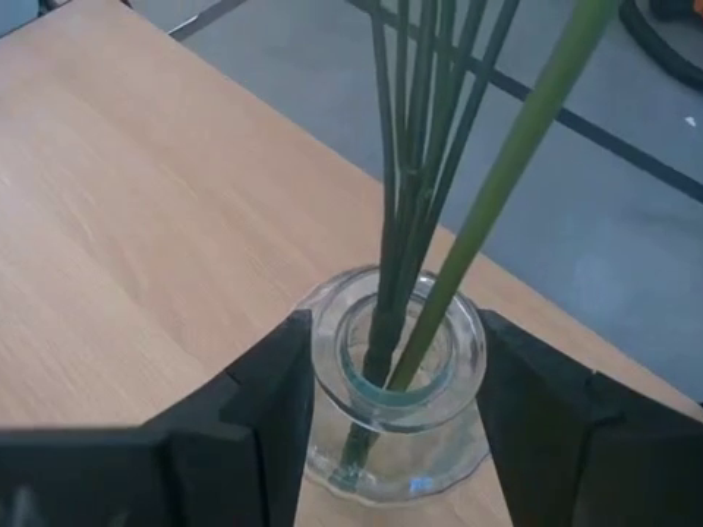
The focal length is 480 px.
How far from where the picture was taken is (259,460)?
63mm

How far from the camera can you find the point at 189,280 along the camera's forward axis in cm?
18.4

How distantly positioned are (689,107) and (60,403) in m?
1.226

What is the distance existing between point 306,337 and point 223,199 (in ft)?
0.414

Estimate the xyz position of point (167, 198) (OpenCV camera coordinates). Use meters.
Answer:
(-0.079, -0.028, 0.200)

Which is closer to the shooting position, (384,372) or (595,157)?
(384,372)

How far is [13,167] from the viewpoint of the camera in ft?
0.666

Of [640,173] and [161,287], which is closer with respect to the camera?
[161,287]

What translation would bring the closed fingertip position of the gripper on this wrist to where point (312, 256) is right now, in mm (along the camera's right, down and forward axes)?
(-23, -21, 82)

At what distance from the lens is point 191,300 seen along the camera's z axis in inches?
7.10

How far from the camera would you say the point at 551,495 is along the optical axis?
6.8cm

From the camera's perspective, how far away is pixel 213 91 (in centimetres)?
23.0

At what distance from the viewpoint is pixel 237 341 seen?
174mm

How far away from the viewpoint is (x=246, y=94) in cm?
23.0

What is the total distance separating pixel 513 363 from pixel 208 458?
52 mm

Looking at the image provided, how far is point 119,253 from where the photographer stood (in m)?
0.187

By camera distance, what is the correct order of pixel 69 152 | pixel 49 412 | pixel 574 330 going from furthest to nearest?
pixel 69 152, pixel 574 330, pixel 49 412

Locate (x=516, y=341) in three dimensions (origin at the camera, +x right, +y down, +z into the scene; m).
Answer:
(0.030, 0.014, 0.087)

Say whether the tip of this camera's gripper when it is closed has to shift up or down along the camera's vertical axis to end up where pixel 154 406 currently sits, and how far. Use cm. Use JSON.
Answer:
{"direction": "down", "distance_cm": 3.2}

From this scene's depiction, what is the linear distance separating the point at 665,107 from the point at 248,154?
1.089 metres

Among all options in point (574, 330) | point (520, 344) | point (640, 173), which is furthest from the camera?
point (640, 173)

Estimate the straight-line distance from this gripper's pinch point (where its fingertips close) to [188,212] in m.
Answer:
0.123

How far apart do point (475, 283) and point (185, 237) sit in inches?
4.70

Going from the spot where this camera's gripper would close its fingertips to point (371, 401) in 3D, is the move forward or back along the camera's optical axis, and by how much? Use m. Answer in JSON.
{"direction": "back", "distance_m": 0.019}

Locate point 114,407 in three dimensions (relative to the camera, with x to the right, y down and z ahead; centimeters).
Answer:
(-8.3, 5.1, 16.1)

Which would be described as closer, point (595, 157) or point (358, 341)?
point (358, 341)

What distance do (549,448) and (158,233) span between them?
0.557ft
